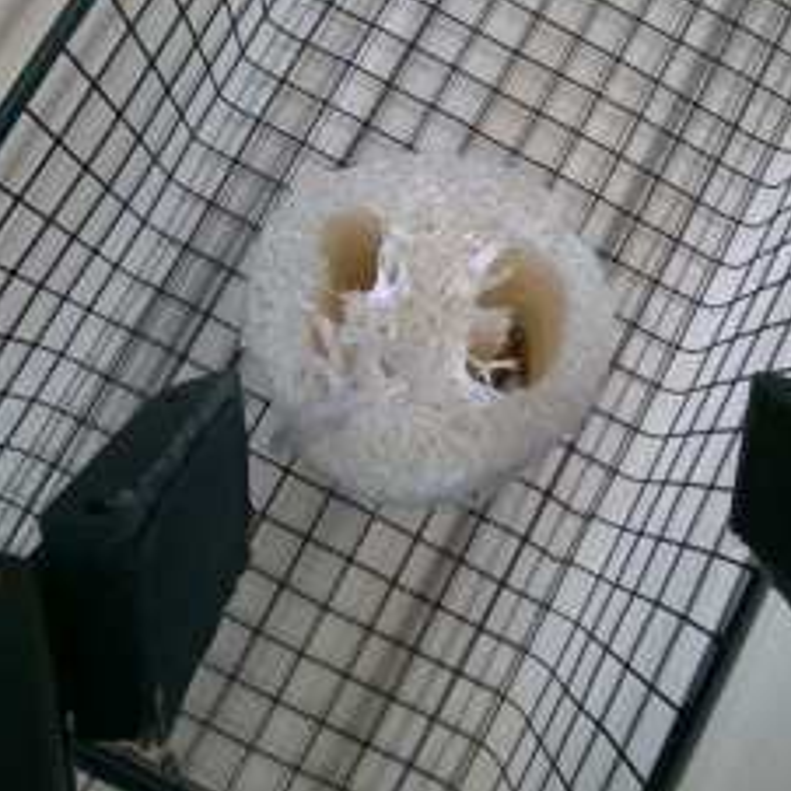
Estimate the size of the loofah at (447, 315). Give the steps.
True span ~ 5.7 cm
Edges: (270, 396), (589, 251)
Apparent span = sqrt((589 - 270)**2 + (396 - 251)**2) = 350 px
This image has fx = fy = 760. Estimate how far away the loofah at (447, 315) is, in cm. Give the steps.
Distance from the camera = focal length * true span / apparent span = 760 * 5.7 / 350 = 12.4 cm
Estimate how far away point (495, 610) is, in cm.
19.9
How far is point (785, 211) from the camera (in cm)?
21.5
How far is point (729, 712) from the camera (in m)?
0.201
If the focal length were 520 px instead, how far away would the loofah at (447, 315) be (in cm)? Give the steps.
Distance from the camera = focal length * true span / apparent span = 520 * 5.7 / 350 = 8.5 cm
